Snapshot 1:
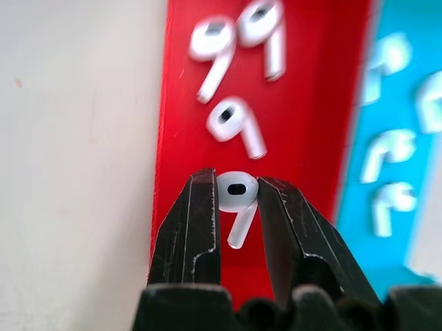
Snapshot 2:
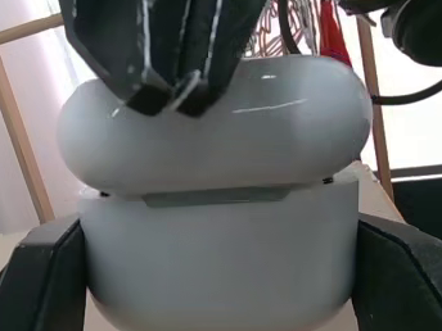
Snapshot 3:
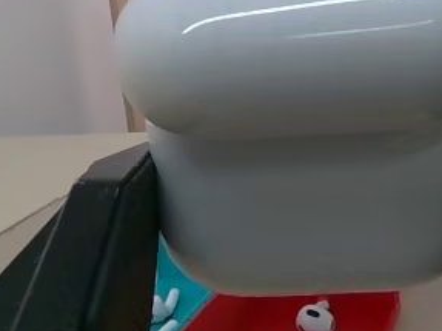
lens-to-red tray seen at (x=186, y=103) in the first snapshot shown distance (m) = 0.123
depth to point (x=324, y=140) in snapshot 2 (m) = 0.078
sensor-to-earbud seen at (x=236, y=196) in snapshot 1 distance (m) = 0.104
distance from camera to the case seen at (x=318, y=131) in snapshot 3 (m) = 0.080
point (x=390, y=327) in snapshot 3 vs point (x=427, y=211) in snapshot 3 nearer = point (x=427, y=211) in snapshot 3
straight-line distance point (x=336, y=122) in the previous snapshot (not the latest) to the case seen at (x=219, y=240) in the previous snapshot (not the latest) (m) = 0.027
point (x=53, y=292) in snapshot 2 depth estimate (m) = 0.070
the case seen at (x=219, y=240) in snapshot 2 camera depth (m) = 0.086
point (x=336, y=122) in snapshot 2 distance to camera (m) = 0.079
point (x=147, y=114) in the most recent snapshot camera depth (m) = 0.082
